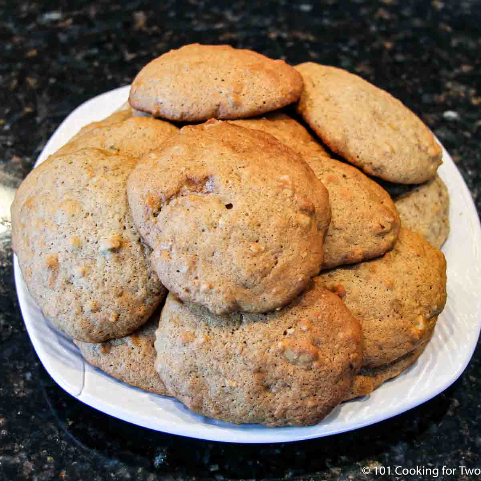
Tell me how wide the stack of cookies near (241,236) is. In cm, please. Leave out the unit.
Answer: 17.3
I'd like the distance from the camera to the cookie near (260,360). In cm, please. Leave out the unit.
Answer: 32.9
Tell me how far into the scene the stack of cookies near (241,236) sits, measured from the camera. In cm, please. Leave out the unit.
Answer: 32.2
